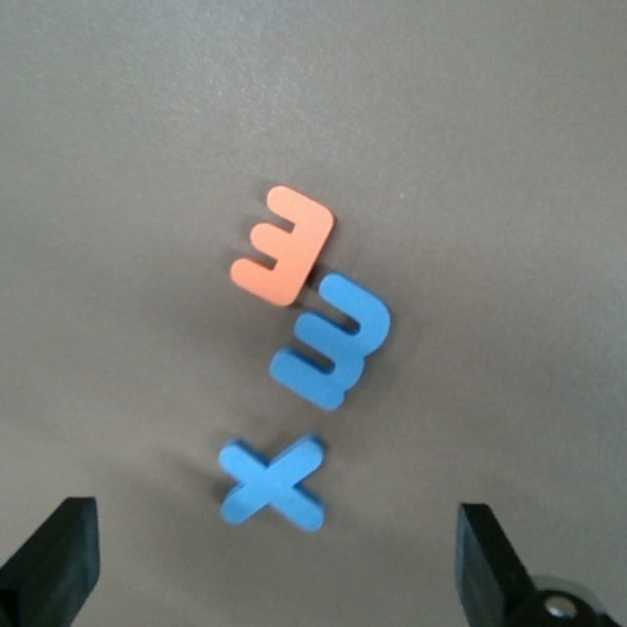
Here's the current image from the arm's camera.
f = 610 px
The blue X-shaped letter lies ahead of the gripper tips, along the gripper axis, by three centimetres.
